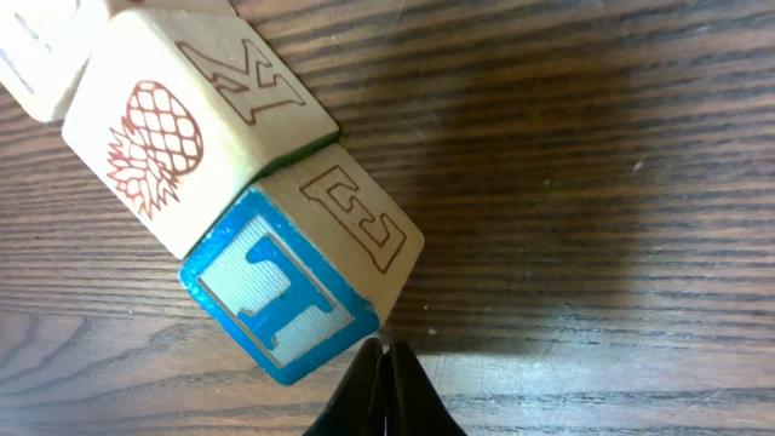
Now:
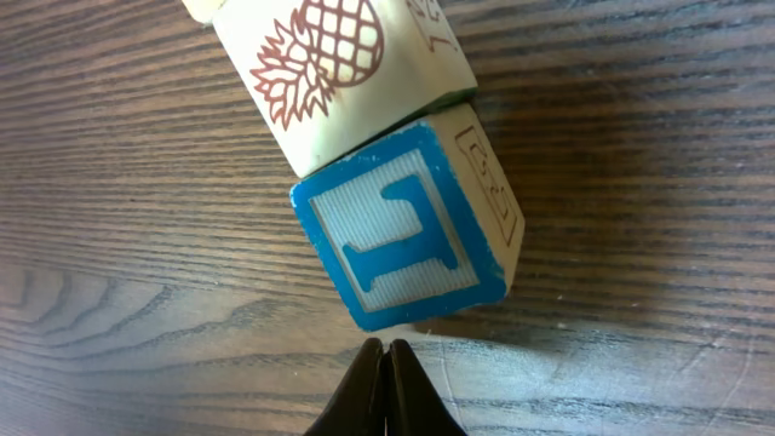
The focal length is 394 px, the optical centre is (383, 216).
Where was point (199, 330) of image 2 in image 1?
[124, 356]
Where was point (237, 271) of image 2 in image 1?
[148, 300]
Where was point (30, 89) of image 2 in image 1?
out of view
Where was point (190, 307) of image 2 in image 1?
[112, 335]
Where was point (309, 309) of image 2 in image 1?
[217, 330]
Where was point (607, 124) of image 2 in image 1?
[436, 148]
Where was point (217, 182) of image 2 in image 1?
[112, 217]
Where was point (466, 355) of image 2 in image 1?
hidden
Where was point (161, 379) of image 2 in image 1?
[99, 406]
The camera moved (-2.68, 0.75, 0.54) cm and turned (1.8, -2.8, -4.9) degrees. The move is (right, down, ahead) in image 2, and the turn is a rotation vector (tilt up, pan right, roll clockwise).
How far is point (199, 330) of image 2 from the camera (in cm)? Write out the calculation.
In image 1: (124, 356)
Lens distortion: small
Corrected for the turn = (124, 356) rotated by (-1.8, 2.8, 4.9) degrees = (137, 344)
Parallax in x = 137 - 199 = -62 px
Pixels from centre = 137 - 383 = -246 px
Depth = (focal length · move right - pixels from centre · move ahead) / parallax = (394 · (-2.68) - (-246) · 0.54) / (-62) = (-1055.92 - (-132.84)) / (-62) = -923.08 / (-62) = 14.9 cm
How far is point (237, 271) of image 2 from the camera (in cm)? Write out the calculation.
In image 1: (148, 300)
Lens distortion: small
Corrected for the turn = (148, 300) rotated by (-1.8, 2.8, 4.9) degrees = (165, 291)
Parallax in x = 165 - 237 = -72 px
Pixels from centre = 165 - 383 = -218 px
Depth = (focal length · move right - pixels from centre · move ahead) / parallax = (394 · (-2.68) - (-218) · 0.54) / (-72) = (-1055.92 - (-117.72)) / (-72) = -938.2 / (-72) = 13.0 cm
